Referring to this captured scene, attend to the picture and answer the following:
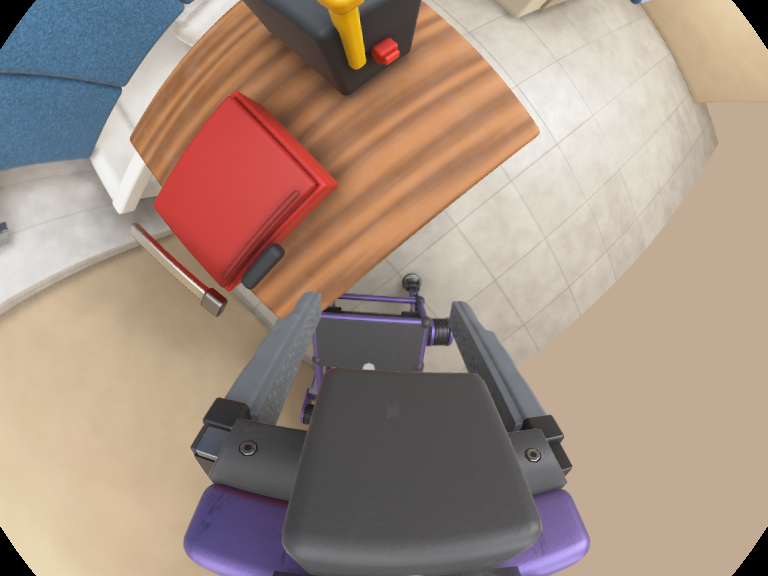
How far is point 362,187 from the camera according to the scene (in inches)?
16.01

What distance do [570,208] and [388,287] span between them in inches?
41.20

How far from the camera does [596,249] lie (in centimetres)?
122.1

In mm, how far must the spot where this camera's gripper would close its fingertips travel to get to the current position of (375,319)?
558

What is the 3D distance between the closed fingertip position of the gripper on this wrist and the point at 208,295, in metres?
0.253

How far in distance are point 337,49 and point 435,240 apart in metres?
1.060

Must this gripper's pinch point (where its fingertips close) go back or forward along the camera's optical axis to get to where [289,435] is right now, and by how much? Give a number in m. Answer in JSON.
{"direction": "back", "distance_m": 0.113}

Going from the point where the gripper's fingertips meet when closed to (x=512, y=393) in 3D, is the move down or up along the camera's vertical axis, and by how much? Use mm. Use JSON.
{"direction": "down", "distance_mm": 25}

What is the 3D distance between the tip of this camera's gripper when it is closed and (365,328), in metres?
0.569

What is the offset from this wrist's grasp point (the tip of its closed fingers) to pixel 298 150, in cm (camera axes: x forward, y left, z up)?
(14.6, 11.4, 19.3)

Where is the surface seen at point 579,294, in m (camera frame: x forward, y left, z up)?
(1.322, -1.154, -0.038)

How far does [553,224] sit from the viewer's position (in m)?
1.180

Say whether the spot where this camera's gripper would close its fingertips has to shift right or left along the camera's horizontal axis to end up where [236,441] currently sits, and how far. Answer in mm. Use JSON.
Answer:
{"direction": "left", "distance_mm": 36}

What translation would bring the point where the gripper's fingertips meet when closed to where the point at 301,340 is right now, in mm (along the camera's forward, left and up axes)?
(-46, 40, -12)

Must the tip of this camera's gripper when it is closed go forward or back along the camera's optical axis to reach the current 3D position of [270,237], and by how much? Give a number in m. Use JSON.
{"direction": "forward", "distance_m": 0.167}

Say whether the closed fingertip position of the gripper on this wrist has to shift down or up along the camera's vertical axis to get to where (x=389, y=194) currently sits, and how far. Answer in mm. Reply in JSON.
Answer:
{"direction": "up", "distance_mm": 160}

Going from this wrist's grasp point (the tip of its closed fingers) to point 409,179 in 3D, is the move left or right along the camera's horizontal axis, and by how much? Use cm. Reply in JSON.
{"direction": "right", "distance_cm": 3.9}

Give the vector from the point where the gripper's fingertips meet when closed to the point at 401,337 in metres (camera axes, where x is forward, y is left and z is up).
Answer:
(0.569, -0.047, -0.123)

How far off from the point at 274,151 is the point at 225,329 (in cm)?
109.0

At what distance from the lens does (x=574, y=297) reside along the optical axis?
1.329 metres
